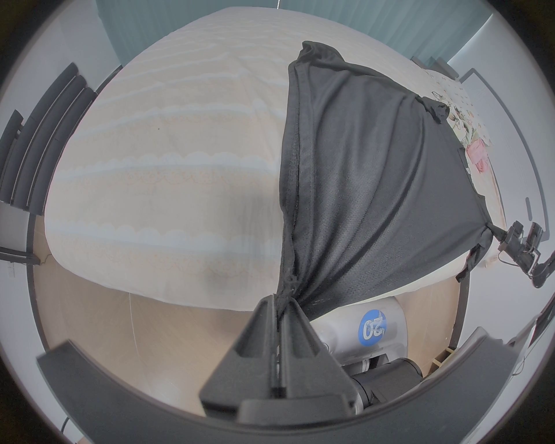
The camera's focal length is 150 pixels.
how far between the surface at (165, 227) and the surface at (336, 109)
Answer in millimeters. approx. 237 millimeters
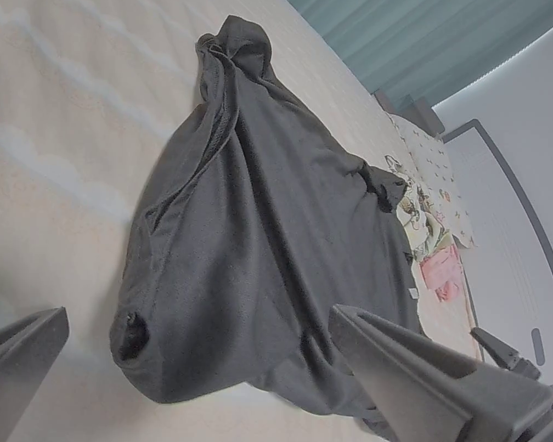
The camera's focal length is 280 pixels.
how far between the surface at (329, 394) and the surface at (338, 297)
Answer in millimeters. approx. 90 millimeters
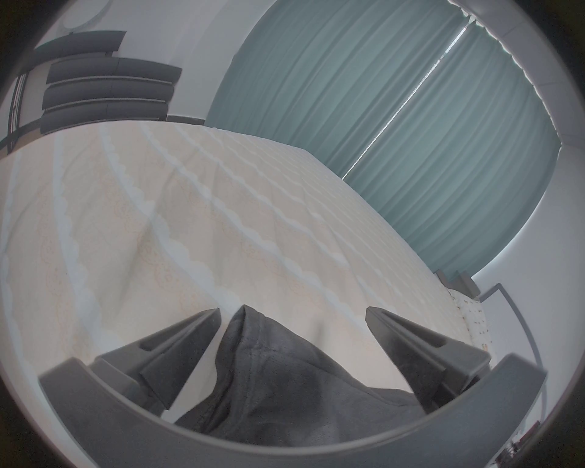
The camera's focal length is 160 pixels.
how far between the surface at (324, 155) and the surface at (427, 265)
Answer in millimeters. approx. 1423 millimeters
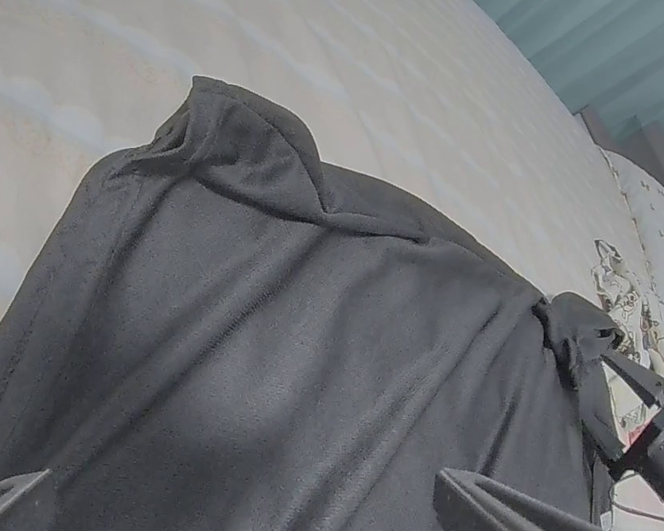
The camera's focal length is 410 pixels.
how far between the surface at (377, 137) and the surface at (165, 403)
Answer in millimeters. approx. 251 millimeters
